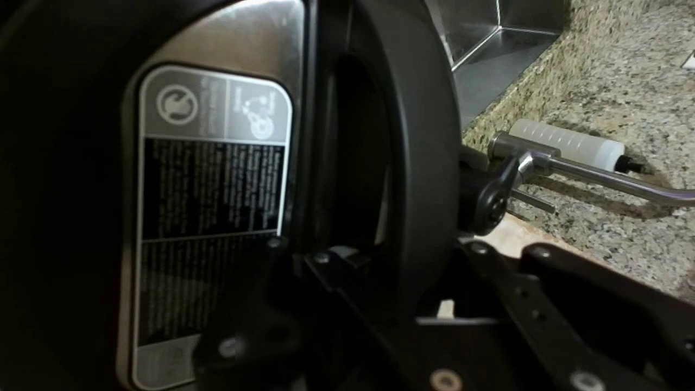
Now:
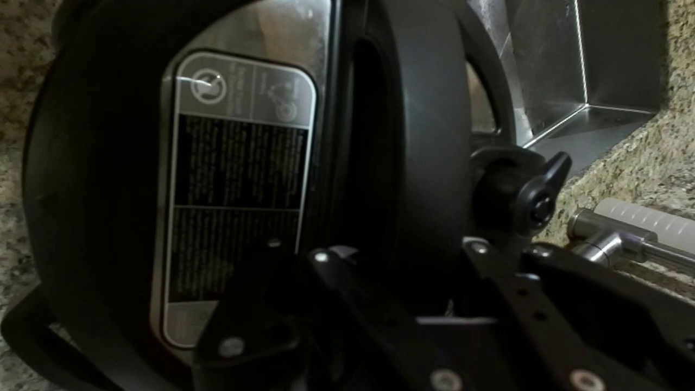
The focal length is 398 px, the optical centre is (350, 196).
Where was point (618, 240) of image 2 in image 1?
[529, 158]
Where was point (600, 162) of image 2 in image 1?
[514, 86]
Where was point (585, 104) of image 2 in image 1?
[498, 26]
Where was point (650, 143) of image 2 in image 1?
[554, 64]
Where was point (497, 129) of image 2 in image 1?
hidden
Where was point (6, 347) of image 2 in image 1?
out of view
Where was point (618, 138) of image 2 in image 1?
[528, 61]
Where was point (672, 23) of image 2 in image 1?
out of view
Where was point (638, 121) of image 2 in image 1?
[545, 43]
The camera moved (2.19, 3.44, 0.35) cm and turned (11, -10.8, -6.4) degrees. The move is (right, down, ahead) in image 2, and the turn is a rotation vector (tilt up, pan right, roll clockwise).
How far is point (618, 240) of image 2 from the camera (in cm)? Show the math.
Same point in image 1: (529, 158)
Lens distortion: small
With the camera's turn undone = (529, 158) rotated by (-11, 10.8, 6.4) degrees = (629, 262)
Parallax in y = 262 - 240 = 22 px
Pixels from centre = 262 - 196 = 66 px
Depth = (focal length · move down - pixels from centre · move ahead) / parallax = (398 · 3.44 - 66 · 0.35) / 22 = (1369.12 - 23.1) / 22 = 1346.02 / 22 = 61.2 cm
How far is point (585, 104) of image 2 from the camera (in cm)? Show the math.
Same point in image 1: (498, 26)
Lens distortion: small
With the camera's turn undone = (498, 26) rotated by (-11, 10.8, 6.4) degrees = (594, 121)
Parallax in y = 121 - 104 = 17 px
Pixels from centre = 121 - 196 = -75 px
Depth = (focal length · move down - pixels from centre · move ahead) / parallax = (398 · 3.44 - (-75) · 0.35) / 17 = (1369.12 - (-26.25)) / 17 = 1395.37 / 17 = 82.1 cm
